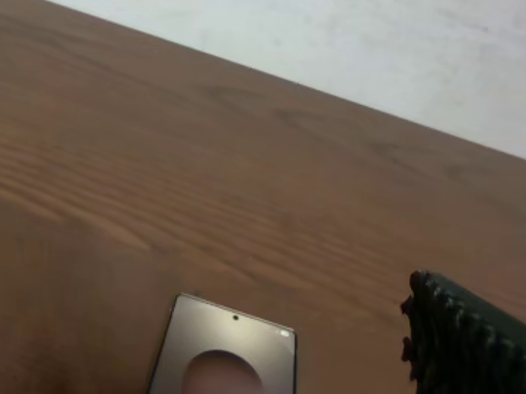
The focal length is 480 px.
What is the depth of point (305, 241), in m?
0.363
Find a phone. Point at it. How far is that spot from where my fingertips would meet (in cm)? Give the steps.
Where the fingertips would meet: at (202, 299), depth ≈ 9.5 cm
Phone: at (226, 350), depth ≈ 25.9 cm
Forward = object depth - fingertip depth = 25.9 - 9.5 = 16.4 cm
Right of the fingertips ≈ 1.1 cm
Down from the fingertips ≈ 8.6 cm
Total distance = sqrt(forward^2 + right^2 + down^2) = sqrt(16.4^2 + 1.1^2 + 8.6^2) = 18.6 cm
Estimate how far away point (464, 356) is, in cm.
7.7
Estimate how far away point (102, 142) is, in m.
0.391
